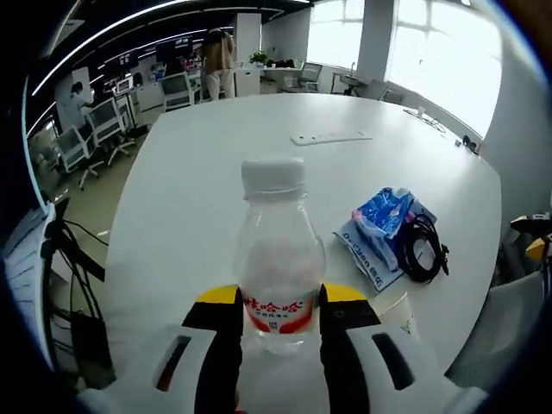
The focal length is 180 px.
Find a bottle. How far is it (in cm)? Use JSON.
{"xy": [280, 260], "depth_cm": 8.5}
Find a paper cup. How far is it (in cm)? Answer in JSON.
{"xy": [399, 315], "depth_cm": 12.1}
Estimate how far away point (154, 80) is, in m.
3.170
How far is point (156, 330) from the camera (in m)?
0.141
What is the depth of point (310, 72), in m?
2.488
